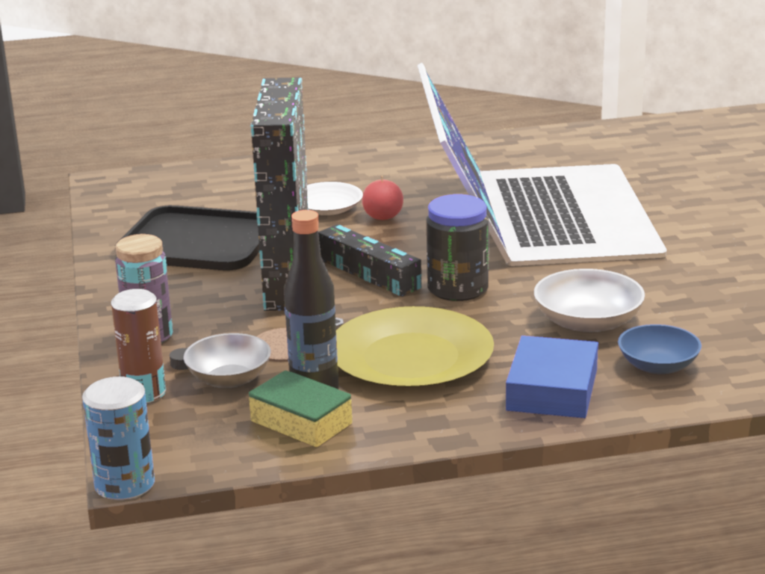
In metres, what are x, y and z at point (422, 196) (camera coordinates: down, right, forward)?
(-0.144, 0.063, 2.391)

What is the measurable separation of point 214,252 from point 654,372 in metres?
0.703

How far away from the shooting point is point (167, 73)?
225.70 inches

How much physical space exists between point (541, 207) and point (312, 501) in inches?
42.58

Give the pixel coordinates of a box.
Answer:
(552, 377)

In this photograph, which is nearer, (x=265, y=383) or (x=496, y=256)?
(x=265, y=383)

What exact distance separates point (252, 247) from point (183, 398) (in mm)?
412

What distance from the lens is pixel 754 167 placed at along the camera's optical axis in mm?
2460

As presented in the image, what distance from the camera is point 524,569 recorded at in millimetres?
2911

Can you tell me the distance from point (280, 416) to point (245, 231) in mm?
586

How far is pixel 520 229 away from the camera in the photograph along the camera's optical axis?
2232mm

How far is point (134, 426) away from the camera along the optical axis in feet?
5.289

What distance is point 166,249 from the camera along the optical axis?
2.230 metres

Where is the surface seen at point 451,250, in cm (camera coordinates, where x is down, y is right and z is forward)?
(-4.9, 9.2, 201.7)

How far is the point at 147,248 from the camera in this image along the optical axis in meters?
1.913

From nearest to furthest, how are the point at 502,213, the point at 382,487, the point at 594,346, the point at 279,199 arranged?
the point at 382,487
the point at 594,346
the point at 279,199
the point at 502,213

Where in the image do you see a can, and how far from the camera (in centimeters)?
[119,438], 160.9 centimeters

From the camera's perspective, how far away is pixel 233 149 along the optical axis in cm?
499.3

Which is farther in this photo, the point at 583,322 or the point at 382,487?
the point at 583,322
